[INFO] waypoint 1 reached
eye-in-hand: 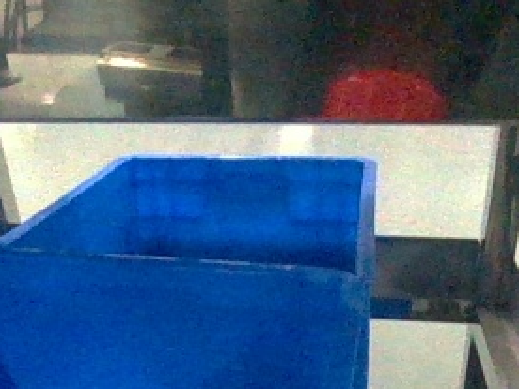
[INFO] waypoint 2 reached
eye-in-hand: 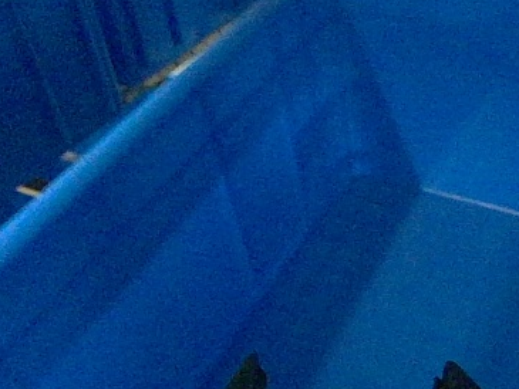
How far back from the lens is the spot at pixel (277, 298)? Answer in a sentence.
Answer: From the lens, the spot at pixel (277, 298) is about 366 mm away.
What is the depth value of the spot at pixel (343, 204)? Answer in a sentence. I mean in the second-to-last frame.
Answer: The distance between the lens and the spot at pixel (343, 204) is 967 mm.
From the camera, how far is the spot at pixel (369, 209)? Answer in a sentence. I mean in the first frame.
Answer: Along the camera's viewing axis, the spot at pixel (369, 209) is 782 mm out.
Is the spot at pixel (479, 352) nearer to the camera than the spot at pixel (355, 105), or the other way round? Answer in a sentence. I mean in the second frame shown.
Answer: Measured from the camera, the closer of the spot at pixel (355, 105) and the spot at pixel (479, 352) is the spot at pixel (479, 352).
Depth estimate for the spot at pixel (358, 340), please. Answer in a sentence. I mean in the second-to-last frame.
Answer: From the lens, the spot at pixel (358, 340) is about 439 mm away.
